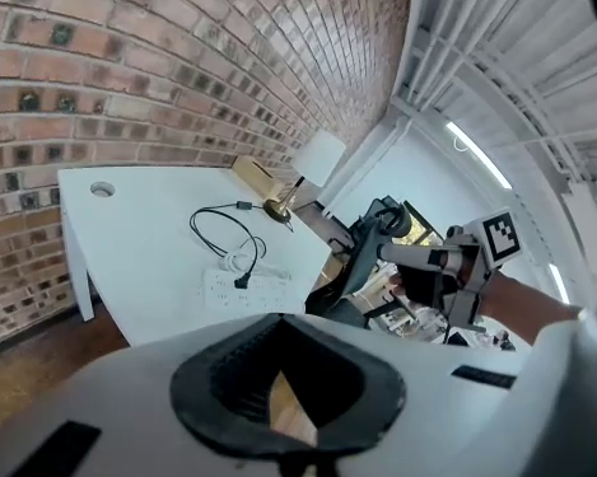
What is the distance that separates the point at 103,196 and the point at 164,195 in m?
0.158

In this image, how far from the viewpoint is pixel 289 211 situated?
88.5cm

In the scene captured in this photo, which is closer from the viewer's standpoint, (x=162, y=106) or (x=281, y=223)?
(x=162, y=106)

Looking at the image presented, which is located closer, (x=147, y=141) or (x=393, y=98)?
(x=147, y=141)

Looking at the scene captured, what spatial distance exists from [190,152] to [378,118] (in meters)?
3.611

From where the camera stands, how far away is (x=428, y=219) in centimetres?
346.5

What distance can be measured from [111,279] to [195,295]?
14.7 centimetres

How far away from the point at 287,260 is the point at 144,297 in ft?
1.345

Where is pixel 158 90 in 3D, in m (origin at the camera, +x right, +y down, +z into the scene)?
(-0.329, -0.352, 0.310)

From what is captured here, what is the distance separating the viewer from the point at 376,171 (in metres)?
3.474

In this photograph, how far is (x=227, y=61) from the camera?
38.7 cm

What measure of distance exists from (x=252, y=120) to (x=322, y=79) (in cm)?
48.8

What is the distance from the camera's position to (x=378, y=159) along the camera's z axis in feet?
11.086

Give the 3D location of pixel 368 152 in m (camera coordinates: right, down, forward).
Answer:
(1.407, -1.675, 3.490)

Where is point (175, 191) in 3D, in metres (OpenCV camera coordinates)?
(-0.346, -0.129, 0.464)

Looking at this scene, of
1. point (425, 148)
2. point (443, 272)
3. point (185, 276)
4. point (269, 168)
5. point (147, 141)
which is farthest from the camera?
point (425, 148)

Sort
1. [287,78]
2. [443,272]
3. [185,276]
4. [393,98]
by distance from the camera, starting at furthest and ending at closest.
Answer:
1. [393,98]
2. [287,78]
3. [185,276]
4. [443,272]

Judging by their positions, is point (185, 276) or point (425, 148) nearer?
point (185, 276)

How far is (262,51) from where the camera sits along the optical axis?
1.445 feet

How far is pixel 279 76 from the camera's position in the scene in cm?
59.2

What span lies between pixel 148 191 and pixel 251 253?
1.050 feet

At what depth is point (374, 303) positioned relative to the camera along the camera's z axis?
8.735 ft

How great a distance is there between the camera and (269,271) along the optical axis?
479 millimetres
